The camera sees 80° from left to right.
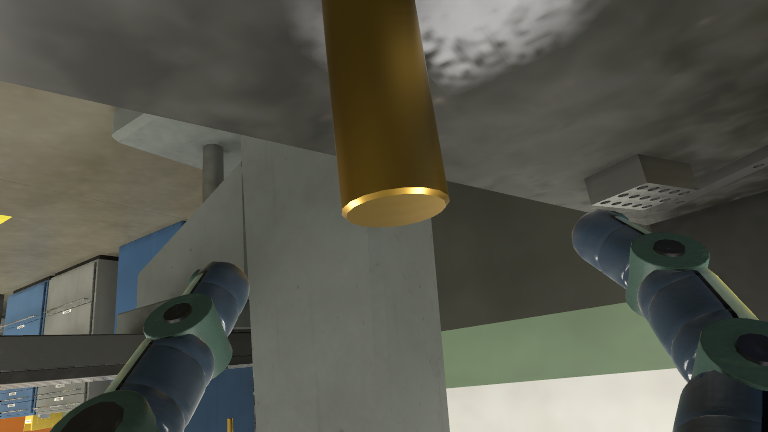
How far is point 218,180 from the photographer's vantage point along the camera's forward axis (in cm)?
179.0

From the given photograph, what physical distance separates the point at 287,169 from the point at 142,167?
4.192 ft

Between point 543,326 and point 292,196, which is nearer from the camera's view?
point 292,196

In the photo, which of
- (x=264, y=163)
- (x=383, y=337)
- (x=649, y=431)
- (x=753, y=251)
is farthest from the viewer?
(x=649, y=431)

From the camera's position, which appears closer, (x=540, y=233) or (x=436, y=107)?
(x=436, y=107)

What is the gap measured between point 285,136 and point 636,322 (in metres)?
2.140

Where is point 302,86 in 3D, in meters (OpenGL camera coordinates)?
(-0.040, 0.064, -0.226)

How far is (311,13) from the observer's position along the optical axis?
181mm

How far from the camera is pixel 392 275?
1.157 metres

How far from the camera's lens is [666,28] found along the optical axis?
0.217 meters

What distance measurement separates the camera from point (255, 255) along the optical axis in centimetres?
134.9

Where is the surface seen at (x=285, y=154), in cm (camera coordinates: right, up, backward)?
(-29.3, 18.3, -136.5)

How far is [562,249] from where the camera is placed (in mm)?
2225

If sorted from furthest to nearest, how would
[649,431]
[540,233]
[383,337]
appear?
[540,233] > [649,431] > [383,337]

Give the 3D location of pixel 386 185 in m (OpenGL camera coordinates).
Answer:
(0.001, 0.008, -0.128)

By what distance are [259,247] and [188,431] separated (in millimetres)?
1915

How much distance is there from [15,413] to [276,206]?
152.04 inches

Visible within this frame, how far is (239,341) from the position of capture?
4.805 ft

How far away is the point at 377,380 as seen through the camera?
1050 mm

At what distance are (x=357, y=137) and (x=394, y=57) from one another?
2.9 centimetres

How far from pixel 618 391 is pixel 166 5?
7.472 ft

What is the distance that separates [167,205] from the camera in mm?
2743

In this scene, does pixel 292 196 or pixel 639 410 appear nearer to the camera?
pixel 292 196
